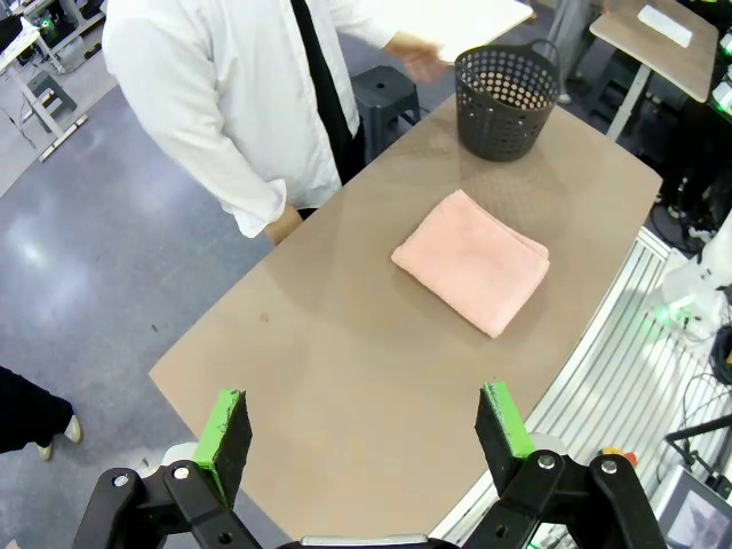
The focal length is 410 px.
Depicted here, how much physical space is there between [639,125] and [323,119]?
234.2 cm

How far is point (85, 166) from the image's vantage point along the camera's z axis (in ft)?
7.334

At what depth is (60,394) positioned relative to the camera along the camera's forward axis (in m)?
1.616

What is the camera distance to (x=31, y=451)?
1486mm

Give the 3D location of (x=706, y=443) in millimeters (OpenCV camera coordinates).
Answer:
(855, 405, 724)

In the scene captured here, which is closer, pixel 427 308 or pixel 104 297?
pixel 427 308

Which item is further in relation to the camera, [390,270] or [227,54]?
[390,270]

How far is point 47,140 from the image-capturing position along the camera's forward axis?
240.7 cm

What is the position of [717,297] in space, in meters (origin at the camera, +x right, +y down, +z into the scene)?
(0.879, 0.042, 0.765)

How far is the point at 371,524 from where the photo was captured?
625 millimetres

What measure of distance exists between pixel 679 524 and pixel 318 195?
1122 millimetres

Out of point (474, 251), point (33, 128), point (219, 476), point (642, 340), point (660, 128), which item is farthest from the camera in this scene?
point (33, 128)

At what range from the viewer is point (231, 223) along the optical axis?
1.961 meters

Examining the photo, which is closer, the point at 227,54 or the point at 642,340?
the point at 227,54

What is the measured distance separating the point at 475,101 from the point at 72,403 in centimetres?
206.7

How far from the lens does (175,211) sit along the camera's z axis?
202.0cm

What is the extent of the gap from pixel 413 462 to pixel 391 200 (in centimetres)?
53.9

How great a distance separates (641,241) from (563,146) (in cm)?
34.9

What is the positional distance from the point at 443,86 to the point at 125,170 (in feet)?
6.640

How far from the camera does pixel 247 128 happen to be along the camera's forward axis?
0.667 meters

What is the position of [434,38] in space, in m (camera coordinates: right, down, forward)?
(0.227, -0.794, 1.185)

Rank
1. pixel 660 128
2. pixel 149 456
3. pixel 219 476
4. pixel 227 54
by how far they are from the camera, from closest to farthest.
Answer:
pixel 219 476 < pixel 227 54 < pixel 149 456 < pixel 660 128

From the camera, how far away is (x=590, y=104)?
7.008 feet
